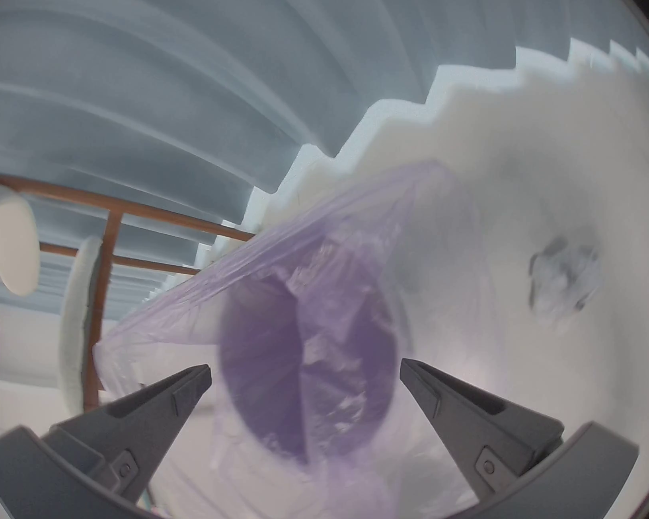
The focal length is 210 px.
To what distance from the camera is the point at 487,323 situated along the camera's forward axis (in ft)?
0.84

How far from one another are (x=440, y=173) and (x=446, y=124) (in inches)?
4.67

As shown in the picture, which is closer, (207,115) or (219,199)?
(207,115)

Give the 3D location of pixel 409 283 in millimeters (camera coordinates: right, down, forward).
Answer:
(147, 41, 342)

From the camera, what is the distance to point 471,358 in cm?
25.9

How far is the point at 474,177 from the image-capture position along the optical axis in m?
0.30

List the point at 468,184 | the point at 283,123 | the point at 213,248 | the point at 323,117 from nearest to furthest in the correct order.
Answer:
the point at 468,184
the point at 323,117
the point at 283,123
the point at 213,248

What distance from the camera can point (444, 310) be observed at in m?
0.30

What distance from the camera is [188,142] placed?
0.33 meters

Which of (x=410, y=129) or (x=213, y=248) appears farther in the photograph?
(x=213, y=248)

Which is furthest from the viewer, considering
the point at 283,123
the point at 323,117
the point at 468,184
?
the point at 283,123

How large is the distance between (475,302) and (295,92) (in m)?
0.45

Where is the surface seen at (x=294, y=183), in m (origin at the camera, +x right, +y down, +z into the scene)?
(-0.083, -0.213, 0.558)

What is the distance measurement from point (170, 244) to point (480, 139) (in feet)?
3.11

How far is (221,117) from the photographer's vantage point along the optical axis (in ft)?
1.14

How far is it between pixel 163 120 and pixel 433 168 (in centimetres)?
51.7

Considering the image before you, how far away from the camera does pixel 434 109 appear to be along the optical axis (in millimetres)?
359

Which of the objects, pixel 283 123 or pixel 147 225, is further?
pixel 147 225

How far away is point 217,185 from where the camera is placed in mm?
526

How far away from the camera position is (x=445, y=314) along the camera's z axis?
29.7cm

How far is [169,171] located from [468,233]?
0.66 meters

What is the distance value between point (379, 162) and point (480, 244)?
10.29 inches

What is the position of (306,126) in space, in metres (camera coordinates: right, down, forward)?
(-0.030, -0.257, 0.360)
